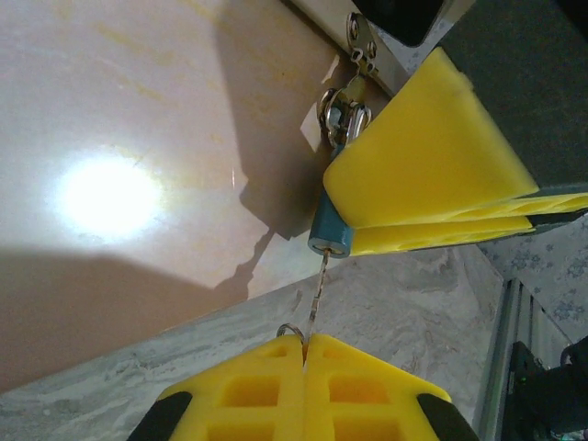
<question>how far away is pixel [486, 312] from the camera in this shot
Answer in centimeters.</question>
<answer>~51.1 cm</answer>
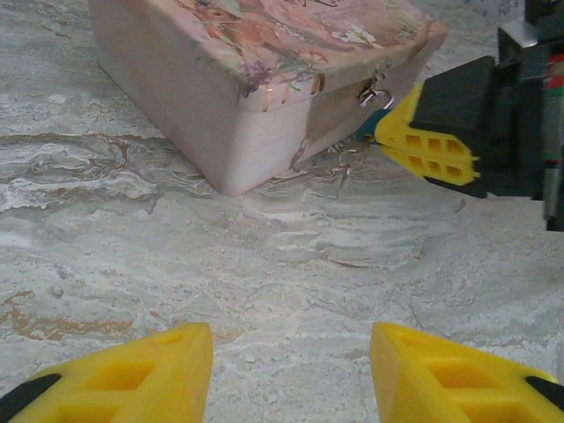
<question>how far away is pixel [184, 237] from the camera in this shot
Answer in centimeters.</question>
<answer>~20.4 cm</answer>
